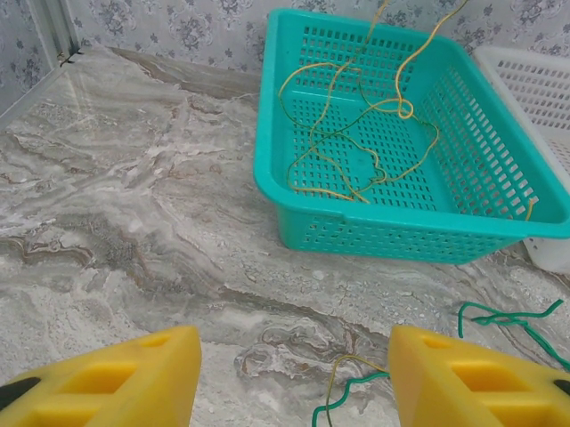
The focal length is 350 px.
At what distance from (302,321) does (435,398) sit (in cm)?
23.2

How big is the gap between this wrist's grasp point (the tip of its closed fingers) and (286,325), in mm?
202

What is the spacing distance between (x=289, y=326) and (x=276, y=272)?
0.166ft

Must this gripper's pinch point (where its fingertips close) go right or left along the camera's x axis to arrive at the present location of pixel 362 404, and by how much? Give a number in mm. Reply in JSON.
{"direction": "right", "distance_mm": 53}

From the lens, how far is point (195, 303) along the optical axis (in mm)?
286

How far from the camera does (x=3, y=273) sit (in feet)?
0.90

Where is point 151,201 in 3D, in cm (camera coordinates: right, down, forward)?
(-13.7, -1.3, 34.7)

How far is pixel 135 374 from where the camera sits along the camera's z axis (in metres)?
0.07

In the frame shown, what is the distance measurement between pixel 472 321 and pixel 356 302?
0.359 feet

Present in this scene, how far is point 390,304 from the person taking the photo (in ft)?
1.03

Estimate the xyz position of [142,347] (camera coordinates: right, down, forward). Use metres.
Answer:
(-0.032, 0.030, 0.077)

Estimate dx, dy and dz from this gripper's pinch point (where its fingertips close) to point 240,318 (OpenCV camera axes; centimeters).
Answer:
(-4.1, 5.0, 19.1)

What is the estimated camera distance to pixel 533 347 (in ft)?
1.02

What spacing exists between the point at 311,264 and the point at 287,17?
12.78 inches

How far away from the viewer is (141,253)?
1.007 ft

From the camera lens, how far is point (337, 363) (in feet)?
0.89

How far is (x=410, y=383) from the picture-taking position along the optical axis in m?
0.08

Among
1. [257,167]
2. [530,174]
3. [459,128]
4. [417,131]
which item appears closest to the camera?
[257,167]

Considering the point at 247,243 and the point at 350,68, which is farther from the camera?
the point at 350,68

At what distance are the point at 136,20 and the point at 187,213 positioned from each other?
358 millimetres

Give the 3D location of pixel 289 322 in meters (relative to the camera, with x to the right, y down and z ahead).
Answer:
(0.000, 0.090, 0.289)

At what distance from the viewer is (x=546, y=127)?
548 millimetres

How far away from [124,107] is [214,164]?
15.1cm

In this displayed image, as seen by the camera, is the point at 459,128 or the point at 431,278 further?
the point at 459,128

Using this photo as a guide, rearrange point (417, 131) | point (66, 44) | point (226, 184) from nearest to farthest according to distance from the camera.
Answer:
point (226, 184) < point (417, 131) < point (66, 44)

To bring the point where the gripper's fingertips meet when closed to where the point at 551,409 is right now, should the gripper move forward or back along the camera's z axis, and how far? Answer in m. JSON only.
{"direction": "back", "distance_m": 0.036}
